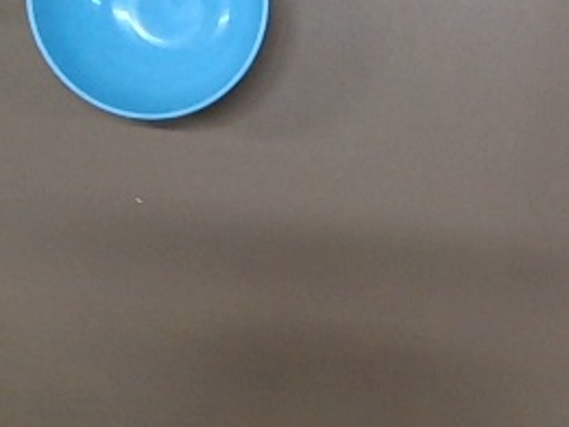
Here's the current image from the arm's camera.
So how far away from us is point (491, 131) in this picture? Give it in cm. Use a full sentence.
Point (491, 131) appears at a camera distance of 51.8 centimeters.

Distance of point (55, 210) from the lens? Give it in cm. Use a full sentence.
The distance between the camera and point (55, 210) comes out to 55.6 centimeters.

How far is point (1, 218) from where the picture was taken? Give it in cm. Use a full sentence.
The range from the camera to point (1, 218) is 56.1 centimeters.

